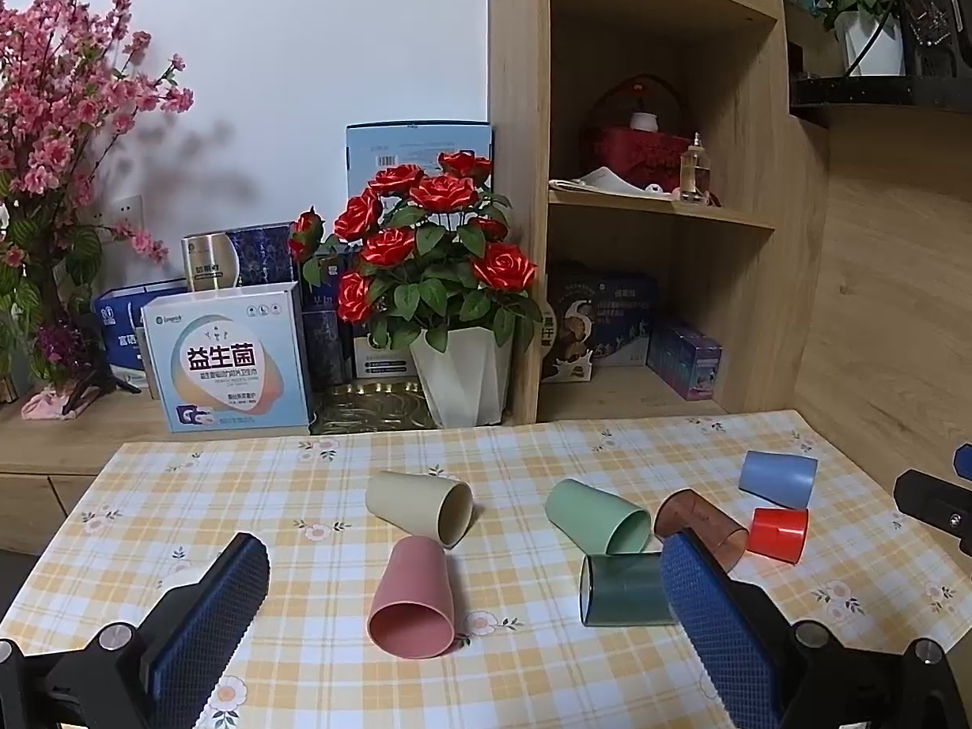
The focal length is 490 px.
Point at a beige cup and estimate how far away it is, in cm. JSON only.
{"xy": [418, 507], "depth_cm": 48.5}
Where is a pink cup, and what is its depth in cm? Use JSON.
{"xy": [414, 600], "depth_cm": 35.2}
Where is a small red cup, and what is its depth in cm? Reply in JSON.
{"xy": [777, 534], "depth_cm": 43.6}
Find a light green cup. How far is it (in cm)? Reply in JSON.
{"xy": [599, 515], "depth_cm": 46.2}
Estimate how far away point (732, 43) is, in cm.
61.7
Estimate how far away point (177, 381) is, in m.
0.731
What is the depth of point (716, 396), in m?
0.873
